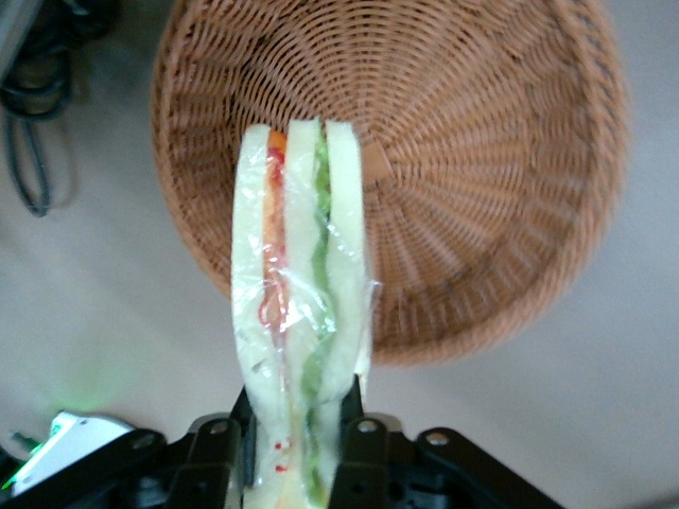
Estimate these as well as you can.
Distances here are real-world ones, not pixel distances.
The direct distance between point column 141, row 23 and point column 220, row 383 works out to 13.5in.
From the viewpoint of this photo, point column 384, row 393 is 15.7in away.
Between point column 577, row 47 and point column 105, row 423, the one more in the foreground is point column 577, row 47.
